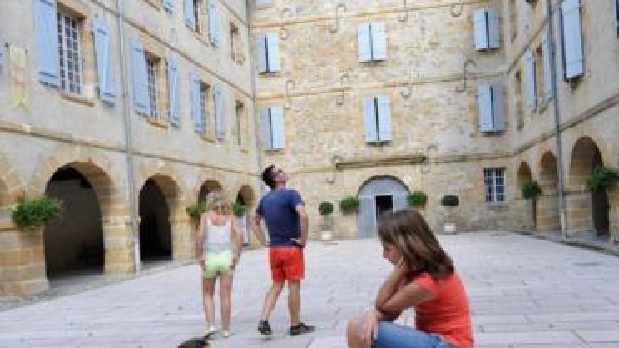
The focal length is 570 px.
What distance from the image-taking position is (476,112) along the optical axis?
2083 centimetres

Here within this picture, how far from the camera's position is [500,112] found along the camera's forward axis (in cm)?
2053

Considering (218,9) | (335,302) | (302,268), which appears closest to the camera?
(302,268)

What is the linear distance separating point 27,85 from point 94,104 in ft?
6.25

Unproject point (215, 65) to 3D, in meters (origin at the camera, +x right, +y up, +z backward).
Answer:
(-2.93, 3.39, -18.59)

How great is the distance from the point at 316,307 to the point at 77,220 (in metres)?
11.8

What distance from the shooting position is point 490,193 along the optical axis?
20.7 m

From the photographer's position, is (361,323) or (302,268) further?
(302,268)

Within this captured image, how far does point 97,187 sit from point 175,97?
3.71 metres

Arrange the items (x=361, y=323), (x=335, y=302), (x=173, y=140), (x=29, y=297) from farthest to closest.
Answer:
(x=173, y=140) → (x=29, y=297) → (x=335, y=302) → (x=361, y=323)

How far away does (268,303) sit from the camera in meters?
5.43

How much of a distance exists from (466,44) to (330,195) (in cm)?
758

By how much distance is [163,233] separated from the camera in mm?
19995

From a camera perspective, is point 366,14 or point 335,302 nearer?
point 335,302

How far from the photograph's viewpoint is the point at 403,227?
7.14 ft

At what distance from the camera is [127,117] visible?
1289 centimetres

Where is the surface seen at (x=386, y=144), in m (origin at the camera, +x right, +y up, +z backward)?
(2.95, 1.11, -21.37)

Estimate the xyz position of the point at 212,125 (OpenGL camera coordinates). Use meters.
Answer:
(-2.93, 1.44, -17.75)

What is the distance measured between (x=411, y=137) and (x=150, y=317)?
15.7 metres

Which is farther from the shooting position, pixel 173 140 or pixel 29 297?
pixel 173 140

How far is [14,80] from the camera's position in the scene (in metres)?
9.78

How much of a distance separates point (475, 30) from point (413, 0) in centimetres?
258

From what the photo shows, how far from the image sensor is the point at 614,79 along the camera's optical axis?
429 inches
